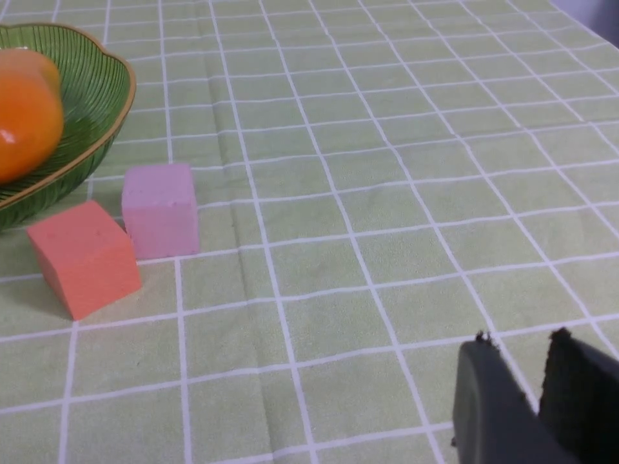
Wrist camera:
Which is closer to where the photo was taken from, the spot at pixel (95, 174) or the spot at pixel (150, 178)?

the spot at pixel (150, 178)

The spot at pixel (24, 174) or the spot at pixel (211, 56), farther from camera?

the spot at pixel (211, 56)

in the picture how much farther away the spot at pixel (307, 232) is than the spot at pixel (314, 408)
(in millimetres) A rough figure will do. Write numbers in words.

eighty-one millimetres

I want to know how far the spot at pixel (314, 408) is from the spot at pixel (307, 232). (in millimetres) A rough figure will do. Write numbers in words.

one hundred nine millimetres

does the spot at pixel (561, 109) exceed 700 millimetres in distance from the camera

no

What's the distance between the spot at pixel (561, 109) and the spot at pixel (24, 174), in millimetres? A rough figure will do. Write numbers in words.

three hundred fifty-eight millimetres

